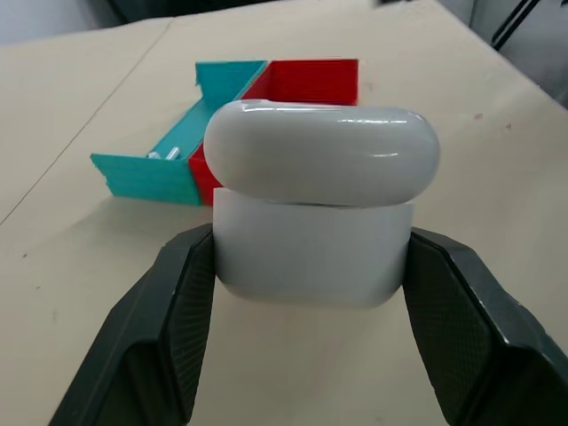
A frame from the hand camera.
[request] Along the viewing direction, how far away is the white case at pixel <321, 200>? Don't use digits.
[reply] Eight centimetres.
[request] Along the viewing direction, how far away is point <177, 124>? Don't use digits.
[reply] Thirty-three centimetres.
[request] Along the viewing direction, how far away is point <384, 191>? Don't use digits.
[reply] Eight centimetres.
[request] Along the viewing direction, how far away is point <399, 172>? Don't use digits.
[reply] Eight centimetres.
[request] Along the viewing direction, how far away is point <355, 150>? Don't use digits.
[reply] Eight centimetres.
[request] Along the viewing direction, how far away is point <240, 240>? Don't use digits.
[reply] Nine centimetres.
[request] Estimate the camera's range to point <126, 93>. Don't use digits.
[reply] Forty-one centimetres.
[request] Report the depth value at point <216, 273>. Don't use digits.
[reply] Nine centimetres.
